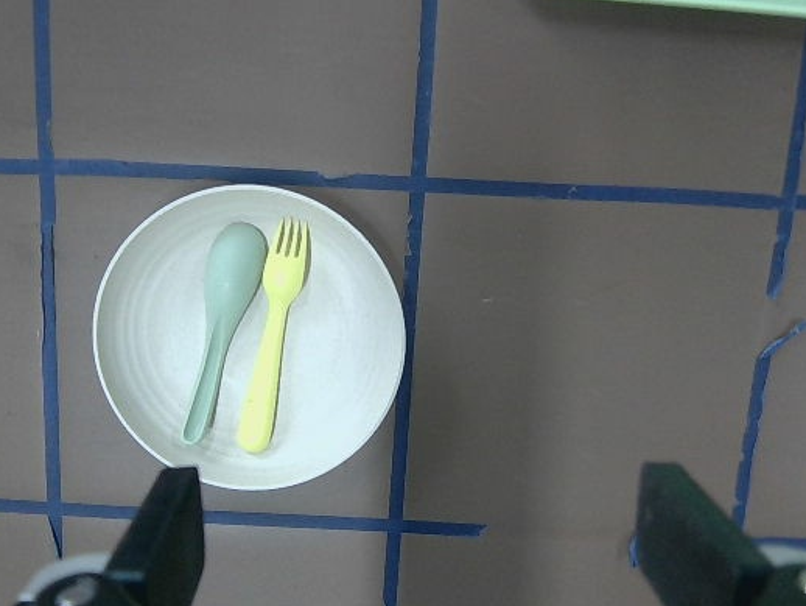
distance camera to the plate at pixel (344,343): 19.1 in.
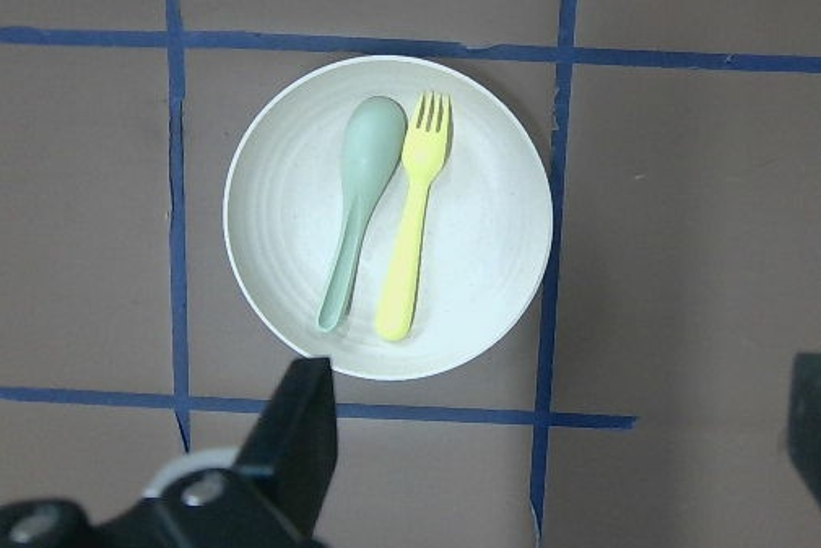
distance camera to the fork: 18.1 in.
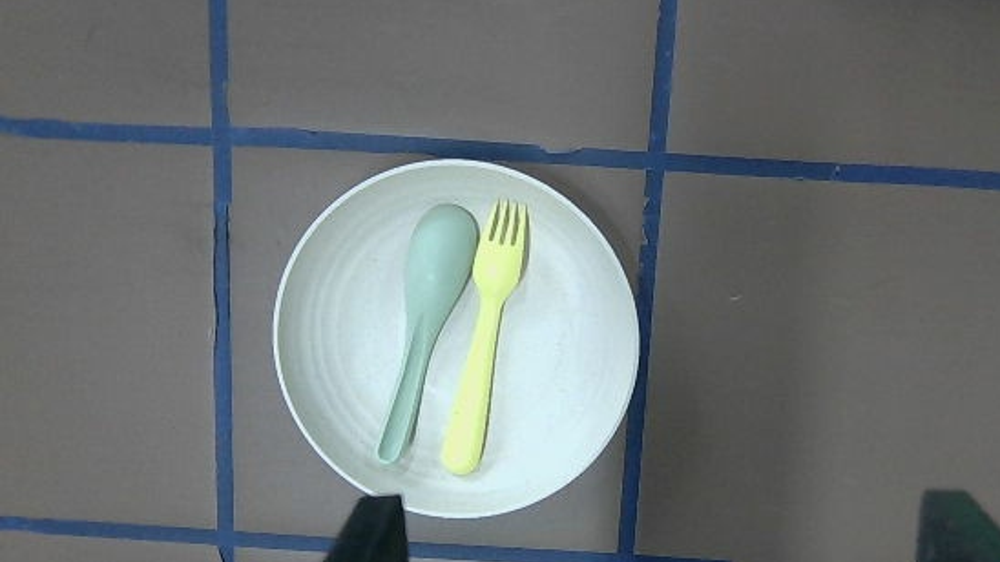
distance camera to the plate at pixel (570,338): 19.1 in.
